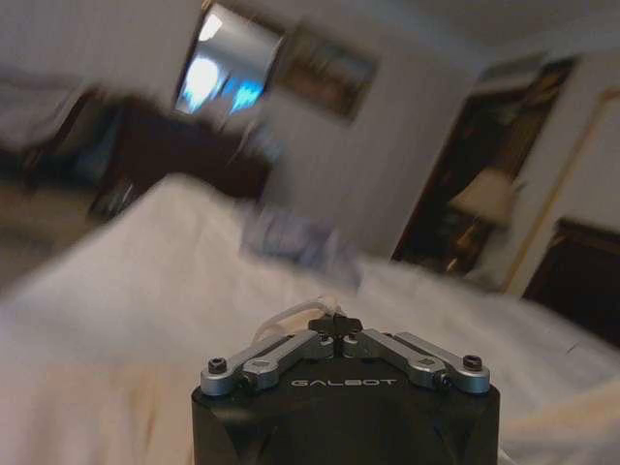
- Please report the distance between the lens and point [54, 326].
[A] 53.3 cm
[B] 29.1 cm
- A
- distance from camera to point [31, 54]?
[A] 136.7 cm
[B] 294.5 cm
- B
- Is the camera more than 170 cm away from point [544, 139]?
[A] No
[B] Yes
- B
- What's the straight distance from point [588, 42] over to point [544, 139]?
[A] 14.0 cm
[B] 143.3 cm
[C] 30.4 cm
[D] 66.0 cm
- D
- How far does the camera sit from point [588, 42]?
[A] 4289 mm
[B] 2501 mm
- B
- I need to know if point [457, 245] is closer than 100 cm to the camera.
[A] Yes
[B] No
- B
